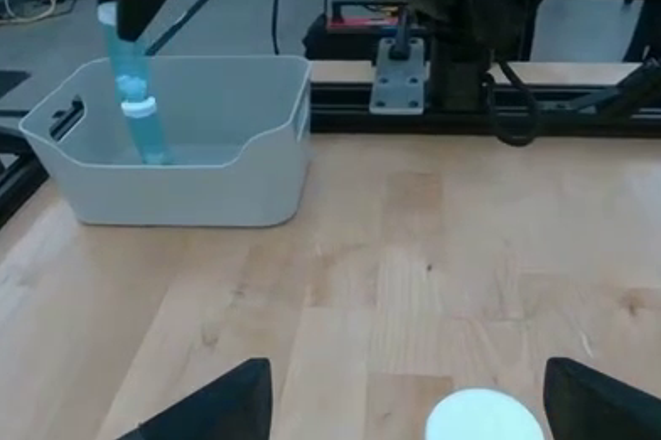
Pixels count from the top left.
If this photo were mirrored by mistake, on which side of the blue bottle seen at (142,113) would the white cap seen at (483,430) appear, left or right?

left

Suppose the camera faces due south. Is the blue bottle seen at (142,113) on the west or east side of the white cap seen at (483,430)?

east

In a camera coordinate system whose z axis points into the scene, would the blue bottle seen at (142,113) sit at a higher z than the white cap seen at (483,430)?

yes

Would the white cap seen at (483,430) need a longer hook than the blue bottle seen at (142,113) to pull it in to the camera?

no

